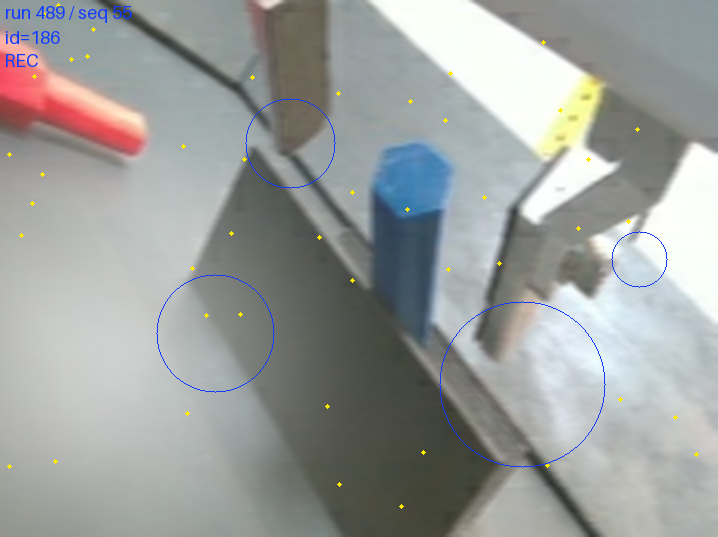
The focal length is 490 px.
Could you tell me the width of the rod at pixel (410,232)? Something like 1.9 centimetres.
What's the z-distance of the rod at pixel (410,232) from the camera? Maybe 13.2 centimetres.
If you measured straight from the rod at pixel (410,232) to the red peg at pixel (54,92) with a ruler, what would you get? Close to 14.7 centimetres.
